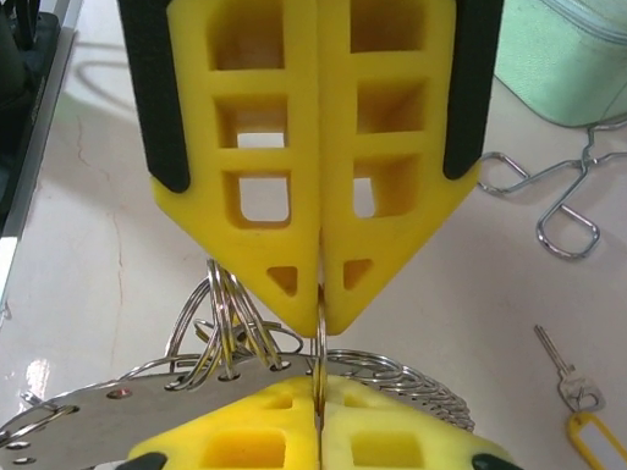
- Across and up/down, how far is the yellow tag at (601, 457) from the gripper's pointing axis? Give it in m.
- Right by 0.145 meters; down by 0.139 meters
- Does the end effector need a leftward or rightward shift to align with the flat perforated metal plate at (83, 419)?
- Left
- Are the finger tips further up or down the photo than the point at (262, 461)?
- Up
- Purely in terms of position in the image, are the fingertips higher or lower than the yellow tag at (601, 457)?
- Higher
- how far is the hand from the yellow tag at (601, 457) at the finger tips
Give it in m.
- About 0.223 meters
